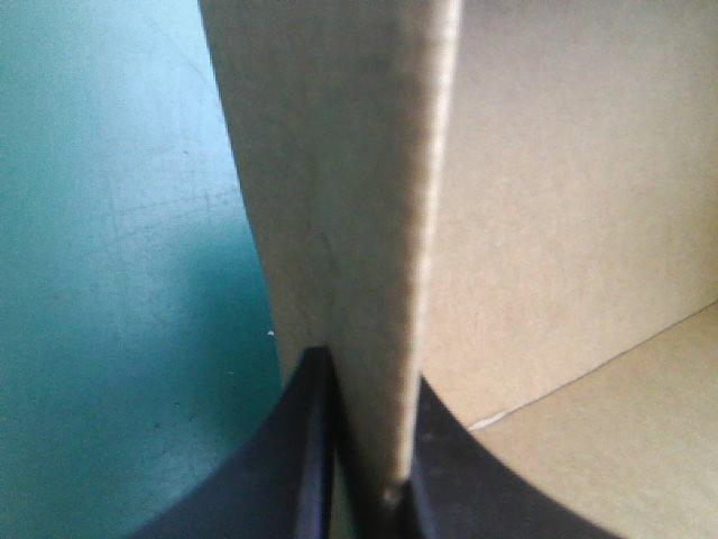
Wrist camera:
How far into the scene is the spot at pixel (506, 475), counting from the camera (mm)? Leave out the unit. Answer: 72
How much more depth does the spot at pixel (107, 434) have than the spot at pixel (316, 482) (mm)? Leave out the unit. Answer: 205
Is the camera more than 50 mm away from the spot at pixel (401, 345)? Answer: yes
